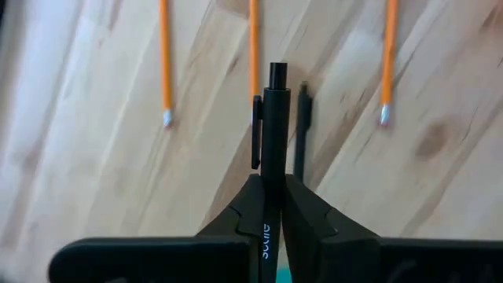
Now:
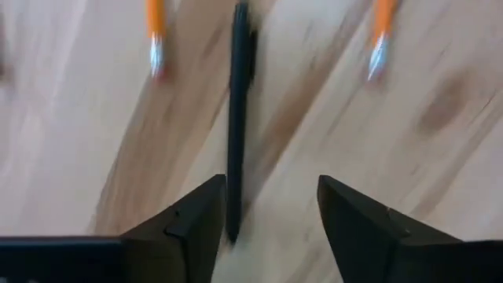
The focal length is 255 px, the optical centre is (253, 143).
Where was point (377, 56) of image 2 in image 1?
[385, 112]
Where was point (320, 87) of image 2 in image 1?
[350, 130]
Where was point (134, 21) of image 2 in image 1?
[244, 96]
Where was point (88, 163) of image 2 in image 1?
[211, 174]
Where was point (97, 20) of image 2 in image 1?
[225, 96]
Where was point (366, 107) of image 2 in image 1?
[380, 142]
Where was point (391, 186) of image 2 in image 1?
[402, 193]
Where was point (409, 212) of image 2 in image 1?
[417, 212]
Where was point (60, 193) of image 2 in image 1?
[192, 192]
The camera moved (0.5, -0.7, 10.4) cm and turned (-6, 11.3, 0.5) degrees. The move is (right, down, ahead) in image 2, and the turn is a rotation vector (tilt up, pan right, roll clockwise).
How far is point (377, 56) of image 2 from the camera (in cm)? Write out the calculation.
In image 1: (385, 112)
Lens distortion: small
Corrected for the turn = (385, 112) rotated by (6, -11.3, -0.5) degrees = (328, 87)
Disparity in x = 328 − 377 = -49 px
Pixels from centre = 328 − 253 = 75 px
Depth = (focal length × move right − pixels from centre × move ahead) / disparity = (255 × 0.5 − 75 × 10.4) / (-49) = (127.5 − 780) / (-49) = -652.5 / (-49) = 13.3 cm
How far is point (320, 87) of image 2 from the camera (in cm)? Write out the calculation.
In image 1: (350, 130)
Lens distortion: small
Corrected for the turn = (350, 130) rotated by (6, -11.3, -0.5) degrees = (296, 104)
Disparity in x = 296 − 320 = -24 px
Pixels from centre = 296 − 253 = 43 px
Depth = (focal length × move right − pixels from centre × move ahead) / disparity = (255 × 0.5 − 43 × 10.4) / (-24) = (127.5 − 447.2) / (-24) = -319.7 / (-24) = 13.3 cm
